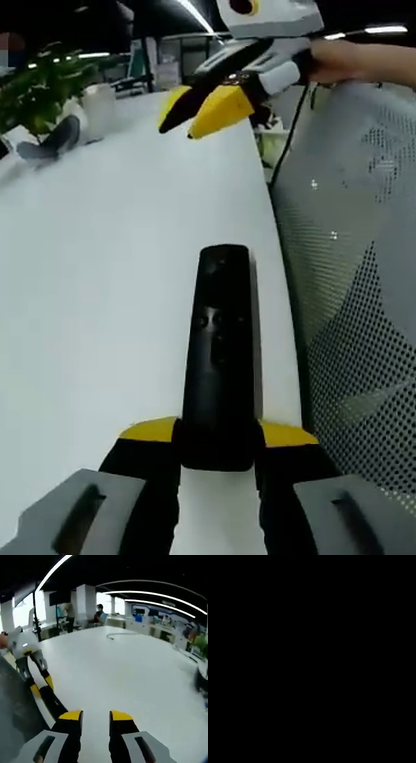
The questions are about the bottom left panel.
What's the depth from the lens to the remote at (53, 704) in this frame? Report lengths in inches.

7.6

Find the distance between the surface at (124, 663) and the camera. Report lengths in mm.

405

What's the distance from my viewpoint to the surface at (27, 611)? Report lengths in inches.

78.8

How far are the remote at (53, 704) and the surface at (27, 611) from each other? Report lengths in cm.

357.2

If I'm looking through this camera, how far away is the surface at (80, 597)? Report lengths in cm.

310.3

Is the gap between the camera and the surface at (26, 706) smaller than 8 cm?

no

